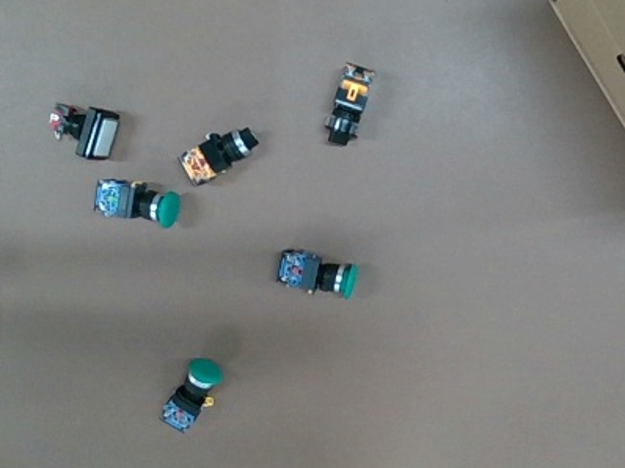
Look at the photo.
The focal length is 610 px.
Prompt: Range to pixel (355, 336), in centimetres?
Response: Around 66.0 centimetres.

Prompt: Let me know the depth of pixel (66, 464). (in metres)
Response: About 0.723 metres.

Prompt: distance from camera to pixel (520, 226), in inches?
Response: Somewhere near 24.5 inches.

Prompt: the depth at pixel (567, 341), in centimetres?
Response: Roughly 63.4 centimetres.

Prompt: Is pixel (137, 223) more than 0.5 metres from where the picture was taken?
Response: yes

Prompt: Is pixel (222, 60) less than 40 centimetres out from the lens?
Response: no

